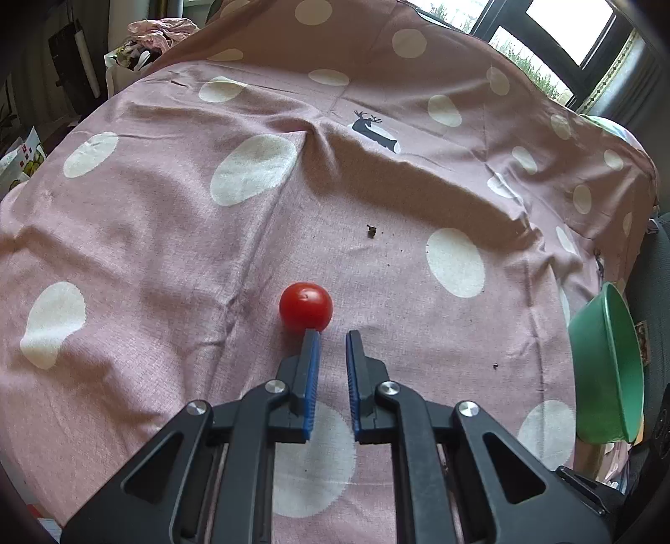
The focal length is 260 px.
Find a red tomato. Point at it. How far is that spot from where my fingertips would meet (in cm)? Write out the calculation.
Where the fingertips would meet: pixel (335, 340), depth ~ 13.1 cm
Red tomato: pixel (305, 304), depth ~ 12.5 cm
Forward = object depth - fingertip depth = 12.5 - 13.1 = -0.6 cm
Right of the fingertips ~ -1.5 cm
Down from the fingertips ~ -2.0 cm
Total distance = sqrt(forward**2 + right**2 + down**2) = sqrt((-0.6)**2 + (-1.5)**2 + (-2.0)**2) = 2.6 cm
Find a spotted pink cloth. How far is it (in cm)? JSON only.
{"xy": [238, 173], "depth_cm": 16.3}
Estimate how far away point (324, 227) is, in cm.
18.2
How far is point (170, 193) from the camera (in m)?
0.15
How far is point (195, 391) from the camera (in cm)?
8.3
